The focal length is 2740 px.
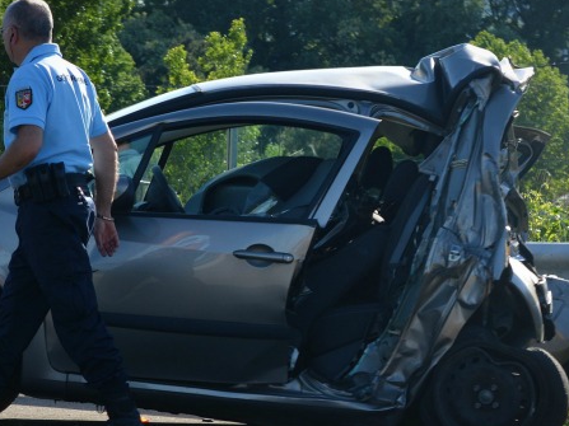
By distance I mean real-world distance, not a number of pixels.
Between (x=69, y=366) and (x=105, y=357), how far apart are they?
0.96 metres

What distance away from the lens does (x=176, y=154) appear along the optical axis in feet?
39.6

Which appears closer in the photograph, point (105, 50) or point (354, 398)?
point (354, 398)

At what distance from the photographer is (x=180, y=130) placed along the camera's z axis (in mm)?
11850

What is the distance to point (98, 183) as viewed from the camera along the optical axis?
10794 millimetres

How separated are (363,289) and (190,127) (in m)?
1.03

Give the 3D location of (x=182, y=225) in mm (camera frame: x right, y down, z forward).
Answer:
(-423, 53, 11381)

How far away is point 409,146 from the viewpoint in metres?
12.3

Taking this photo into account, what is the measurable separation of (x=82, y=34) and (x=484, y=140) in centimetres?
3082

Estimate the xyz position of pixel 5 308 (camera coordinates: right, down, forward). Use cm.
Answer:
(-110, 38, 1077)

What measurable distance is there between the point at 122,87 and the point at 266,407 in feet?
207

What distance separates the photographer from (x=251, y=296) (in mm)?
11234

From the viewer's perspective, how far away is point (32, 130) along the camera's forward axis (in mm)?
10316

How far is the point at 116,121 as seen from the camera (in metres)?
11.9

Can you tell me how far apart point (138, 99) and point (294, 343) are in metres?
60.0

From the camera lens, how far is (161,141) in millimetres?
11849

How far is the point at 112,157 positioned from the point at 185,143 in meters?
1.26

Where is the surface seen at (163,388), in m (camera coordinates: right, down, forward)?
(-0.50, 0.73, 11.33)

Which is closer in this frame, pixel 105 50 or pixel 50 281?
pixel 50 281

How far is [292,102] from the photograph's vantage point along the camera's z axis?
38.8ft

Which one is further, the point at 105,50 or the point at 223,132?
the point at 105,50
